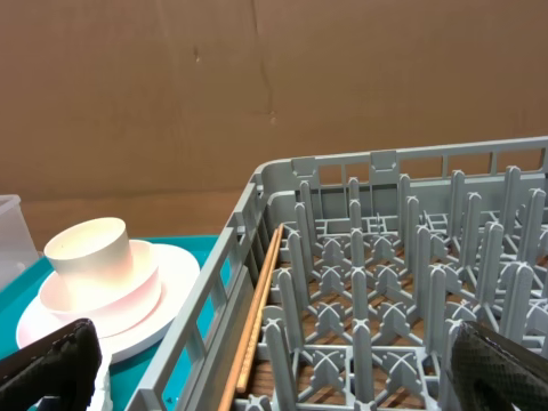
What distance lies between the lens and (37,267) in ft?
1.617

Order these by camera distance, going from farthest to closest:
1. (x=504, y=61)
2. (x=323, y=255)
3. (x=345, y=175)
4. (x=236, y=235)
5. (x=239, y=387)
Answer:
(x=504, y=61), (x=345, y=175), (x=323, y=255), (x=236, y=235), (x=239, y=387)

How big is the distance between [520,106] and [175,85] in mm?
514

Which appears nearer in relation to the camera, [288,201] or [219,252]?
[219,252]

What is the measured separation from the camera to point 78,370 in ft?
0.282

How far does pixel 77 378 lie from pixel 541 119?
62.4cm

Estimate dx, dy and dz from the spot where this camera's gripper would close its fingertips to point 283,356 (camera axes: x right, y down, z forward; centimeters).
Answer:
(0.6, 6.0, 13.7)

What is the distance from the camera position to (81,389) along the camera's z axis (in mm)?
88

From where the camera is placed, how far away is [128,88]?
0.616 metres

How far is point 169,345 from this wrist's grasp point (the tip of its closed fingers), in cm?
13.7

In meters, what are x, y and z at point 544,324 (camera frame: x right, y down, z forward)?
(0.203, 0.090, 0.276)

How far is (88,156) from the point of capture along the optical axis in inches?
27.51

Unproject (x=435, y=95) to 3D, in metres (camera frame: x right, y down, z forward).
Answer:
(0.232, -0.158, 0.528)

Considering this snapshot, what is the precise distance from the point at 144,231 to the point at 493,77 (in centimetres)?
55.2

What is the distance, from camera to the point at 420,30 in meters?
0.495

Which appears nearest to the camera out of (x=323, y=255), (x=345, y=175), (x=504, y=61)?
(x=323, y=255)

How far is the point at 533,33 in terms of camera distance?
47.3 centimetres

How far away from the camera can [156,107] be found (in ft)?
2.040

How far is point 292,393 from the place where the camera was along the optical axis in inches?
9.84

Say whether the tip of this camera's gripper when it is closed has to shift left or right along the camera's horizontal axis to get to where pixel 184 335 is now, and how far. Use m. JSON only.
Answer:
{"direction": "left", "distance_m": 0.054}

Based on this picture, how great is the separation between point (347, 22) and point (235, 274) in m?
0.388

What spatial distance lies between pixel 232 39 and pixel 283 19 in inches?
3.20

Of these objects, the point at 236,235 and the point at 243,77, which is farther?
the point at 243,77

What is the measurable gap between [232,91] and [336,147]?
0.187 m

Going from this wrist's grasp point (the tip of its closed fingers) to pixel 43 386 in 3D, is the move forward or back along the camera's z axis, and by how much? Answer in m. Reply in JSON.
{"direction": "back", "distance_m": 0.021}

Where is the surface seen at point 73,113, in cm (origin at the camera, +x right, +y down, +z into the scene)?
(-36.1, -16.6, 66.2)

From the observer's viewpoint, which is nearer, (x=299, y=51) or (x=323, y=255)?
(x=323, y=255)
